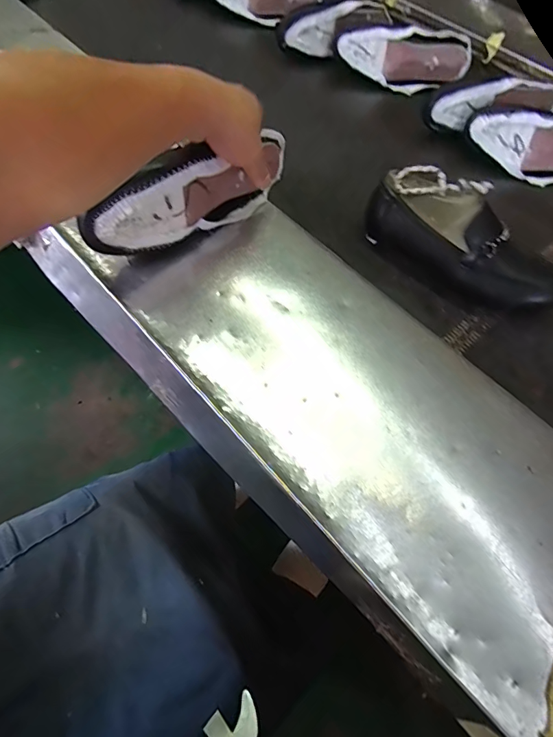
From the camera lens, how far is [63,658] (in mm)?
413

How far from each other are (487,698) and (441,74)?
907mm

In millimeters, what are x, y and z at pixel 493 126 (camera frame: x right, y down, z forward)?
(331, -368, 629)

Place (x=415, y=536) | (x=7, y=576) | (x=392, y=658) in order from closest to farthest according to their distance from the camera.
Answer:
(x=415, y=536)
(x=7, y=576)
(x=392, y=658)

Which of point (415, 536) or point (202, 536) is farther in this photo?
point (202, 536)

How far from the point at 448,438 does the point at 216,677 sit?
12.74 inches

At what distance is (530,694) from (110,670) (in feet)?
1.230

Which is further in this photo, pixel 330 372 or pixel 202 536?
pixel 202 536

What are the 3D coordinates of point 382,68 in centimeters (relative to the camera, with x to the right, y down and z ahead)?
(19.2, -54.4, 74.8)

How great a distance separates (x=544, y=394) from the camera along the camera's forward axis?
441mm

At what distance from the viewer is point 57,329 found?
1166mm

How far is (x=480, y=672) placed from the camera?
27.3 centimetres

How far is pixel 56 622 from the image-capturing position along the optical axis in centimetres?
42.1

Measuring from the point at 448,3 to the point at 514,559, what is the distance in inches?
45.31

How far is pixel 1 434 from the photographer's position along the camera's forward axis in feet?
3.404

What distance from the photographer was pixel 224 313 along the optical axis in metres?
0.409

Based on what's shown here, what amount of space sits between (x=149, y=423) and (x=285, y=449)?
799 millimetres

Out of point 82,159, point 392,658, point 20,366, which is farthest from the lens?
point 20,366

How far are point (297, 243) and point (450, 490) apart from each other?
0.295m

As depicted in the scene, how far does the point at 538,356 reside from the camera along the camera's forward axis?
466mm

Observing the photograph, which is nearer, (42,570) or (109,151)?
(109,151)

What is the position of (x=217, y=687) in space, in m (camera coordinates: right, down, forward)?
(-0.058, 0.309, 0.400)

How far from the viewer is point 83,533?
0.451 m
